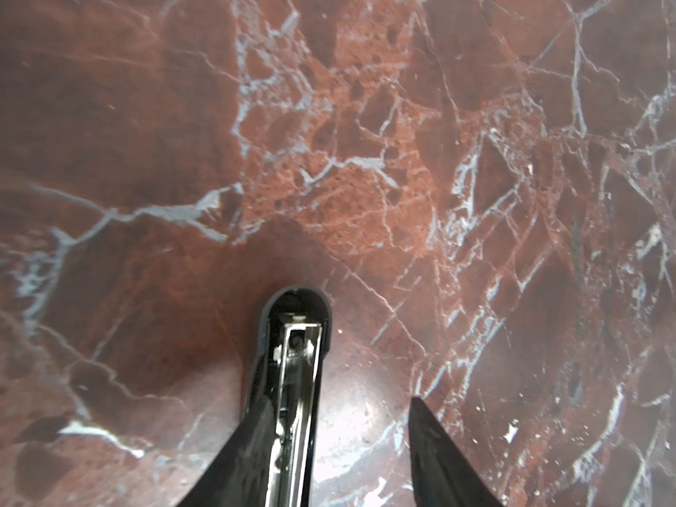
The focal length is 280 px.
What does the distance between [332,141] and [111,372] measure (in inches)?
4.86

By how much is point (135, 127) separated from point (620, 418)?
1.286ft

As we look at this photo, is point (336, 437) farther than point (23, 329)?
Yes

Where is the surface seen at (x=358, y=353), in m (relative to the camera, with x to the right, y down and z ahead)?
(0.010, 0.047, 0.142)

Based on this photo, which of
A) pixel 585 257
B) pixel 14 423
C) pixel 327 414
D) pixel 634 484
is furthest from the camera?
pixel 634 484

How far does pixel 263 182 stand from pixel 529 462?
0.802ft

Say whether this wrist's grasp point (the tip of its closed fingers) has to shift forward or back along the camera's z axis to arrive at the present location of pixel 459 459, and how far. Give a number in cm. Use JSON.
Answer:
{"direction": "back", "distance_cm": 2.8}

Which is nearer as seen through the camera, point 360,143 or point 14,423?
point 14,423

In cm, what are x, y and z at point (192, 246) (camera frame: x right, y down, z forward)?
(-5.7, -0.3, 11.2)

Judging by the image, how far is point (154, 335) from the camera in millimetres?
108

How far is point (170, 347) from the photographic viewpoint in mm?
110

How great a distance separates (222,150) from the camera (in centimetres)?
11.6

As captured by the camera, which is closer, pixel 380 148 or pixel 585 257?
pixel 380 148

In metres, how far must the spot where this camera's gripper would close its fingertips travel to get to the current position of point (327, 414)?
0.047

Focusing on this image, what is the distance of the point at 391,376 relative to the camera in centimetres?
15.0

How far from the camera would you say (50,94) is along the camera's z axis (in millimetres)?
95

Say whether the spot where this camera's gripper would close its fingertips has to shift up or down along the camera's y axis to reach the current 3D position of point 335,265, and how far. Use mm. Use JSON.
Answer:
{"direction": "up", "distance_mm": 45}

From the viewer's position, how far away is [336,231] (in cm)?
13.7

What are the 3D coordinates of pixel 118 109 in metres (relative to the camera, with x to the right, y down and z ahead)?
(-0.079, -0.048, 0.102)

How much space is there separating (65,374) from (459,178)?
19.5 cm

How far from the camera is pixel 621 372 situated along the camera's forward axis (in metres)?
0.245

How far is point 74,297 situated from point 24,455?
1.94 inches

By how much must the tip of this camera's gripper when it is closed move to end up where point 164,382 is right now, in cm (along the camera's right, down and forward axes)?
(-6.6, -0.4, 1.5)

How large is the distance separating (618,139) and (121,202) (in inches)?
13.78

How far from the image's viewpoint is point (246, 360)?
121 millimetres

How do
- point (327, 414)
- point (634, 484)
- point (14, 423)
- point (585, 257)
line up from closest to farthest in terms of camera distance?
point (14, 423) < point (327, 414) < point (585, 257) < point (634, 484)

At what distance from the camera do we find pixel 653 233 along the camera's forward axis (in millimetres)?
265
